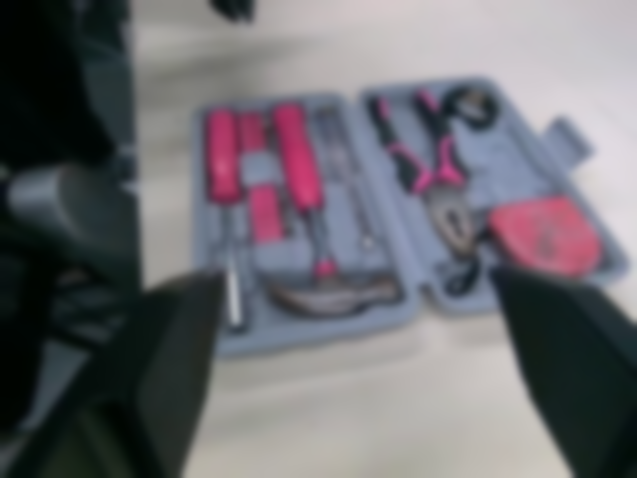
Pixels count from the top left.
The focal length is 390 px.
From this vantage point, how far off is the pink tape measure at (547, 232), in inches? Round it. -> Its depth is about 9 in.
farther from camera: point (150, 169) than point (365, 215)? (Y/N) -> Y.
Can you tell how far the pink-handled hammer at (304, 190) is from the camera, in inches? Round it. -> Looks like 10 in.
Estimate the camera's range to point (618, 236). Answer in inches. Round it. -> About 10 in.
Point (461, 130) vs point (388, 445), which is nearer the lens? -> Should be point (388, 445).
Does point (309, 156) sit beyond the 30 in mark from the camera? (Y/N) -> N.
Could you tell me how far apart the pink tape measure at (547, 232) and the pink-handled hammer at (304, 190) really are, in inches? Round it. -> It comes to 6 in.
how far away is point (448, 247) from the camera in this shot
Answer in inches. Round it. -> I'd estimate 9 in.
